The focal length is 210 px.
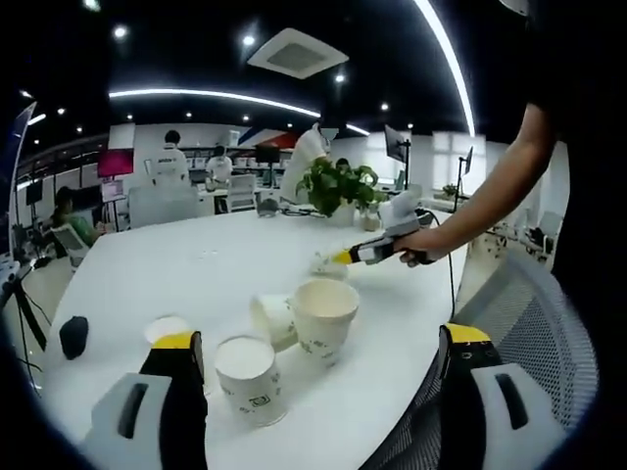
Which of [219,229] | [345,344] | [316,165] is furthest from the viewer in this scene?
[316,165]

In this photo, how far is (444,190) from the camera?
373.7cm

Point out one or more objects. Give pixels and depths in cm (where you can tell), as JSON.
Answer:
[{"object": "mesh chair", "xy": [534, 333]}, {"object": "potted plant", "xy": [336, 184], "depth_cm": 83.1}, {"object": "tipped cup", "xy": [271, 318], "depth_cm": 23.6}, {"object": "upright cup", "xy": [324, 318], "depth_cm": 18.7}]

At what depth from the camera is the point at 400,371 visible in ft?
0.68

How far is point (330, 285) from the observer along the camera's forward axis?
0.24m

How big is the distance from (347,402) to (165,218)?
3.877ft

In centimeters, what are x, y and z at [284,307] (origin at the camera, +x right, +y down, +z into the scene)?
(-4.3, 9.5, 25.5)

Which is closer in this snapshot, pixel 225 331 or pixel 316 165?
pixel 225 331

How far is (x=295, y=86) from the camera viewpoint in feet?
11.11

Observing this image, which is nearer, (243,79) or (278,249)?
(278,249)

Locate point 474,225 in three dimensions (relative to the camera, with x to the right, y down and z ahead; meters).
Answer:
(0.265, -0.015, 0.278)

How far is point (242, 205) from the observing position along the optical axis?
3.04 m

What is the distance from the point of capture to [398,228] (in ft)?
1.14

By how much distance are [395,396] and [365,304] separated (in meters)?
0.20

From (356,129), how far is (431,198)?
3.40m

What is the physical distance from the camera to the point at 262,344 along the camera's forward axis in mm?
161

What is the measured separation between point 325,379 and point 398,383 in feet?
0.29

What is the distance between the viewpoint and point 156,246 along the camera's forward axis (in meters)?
0.58
